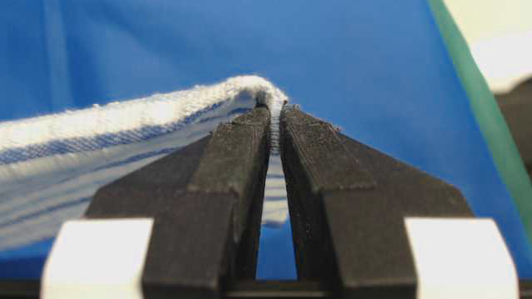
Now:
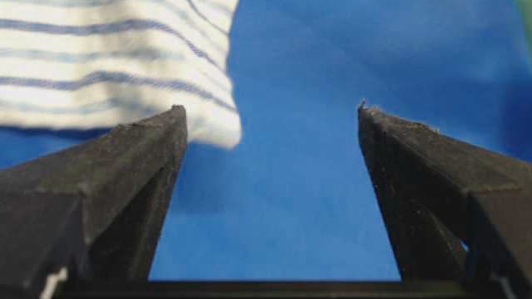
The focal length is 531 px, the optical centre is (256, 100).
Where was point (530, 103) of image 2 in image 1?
out of view
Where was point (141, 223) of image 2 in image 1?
on the gripper
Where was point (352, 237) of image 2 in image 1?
out of view
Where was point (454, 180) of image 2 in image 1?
on the gripper
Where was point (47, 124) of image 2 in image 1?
out of view
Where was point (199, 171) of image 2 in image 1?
out of view
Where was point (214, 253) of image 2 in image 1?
out of view
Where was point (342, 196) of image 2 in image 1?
out of view
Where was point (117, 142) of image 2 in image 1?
on the gripper
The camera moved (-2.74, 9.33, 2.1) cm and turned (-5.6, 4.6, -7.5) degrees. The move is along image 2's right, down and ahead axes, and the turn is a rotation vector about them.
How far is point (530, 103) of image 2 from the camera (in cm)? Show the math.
Match in image 1: out of view, so can't triangulate
Estimated depth ≈ 30.5 cm
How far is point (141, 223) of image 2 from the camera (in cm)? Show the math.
Match in image 1: it moves with the camera, so can't triangulate
Estimated depth ≈ 12.4 cm
